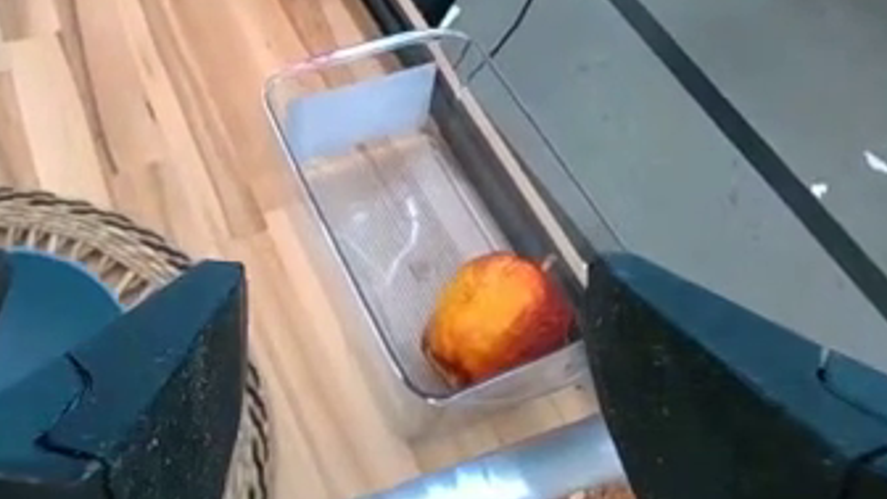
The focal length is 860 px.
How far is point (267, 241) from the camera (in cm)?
58.7
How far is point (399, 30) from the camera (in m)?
0.710
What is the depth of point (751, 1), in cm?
210.9
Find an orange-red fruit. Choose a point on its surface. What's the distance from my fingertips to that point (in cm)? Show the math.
Where the fingertips would meet: at (426, 280), depth ≈ 10.9 cm
Orange-red fruit: at (500, 318), depth ≈ 48.7 cm
Ahead = object depth - fingertip depth = 48.7 - 10.9 = 37.8 cm
Right of the fingertips ≈ 7.8 cm
Down from the fingertips ≈ 8.6 cm
Straight-line distance = √(ahead² + right² + down²) = √(37.8² + 7.8² + 8.6²) = 39.5 cm
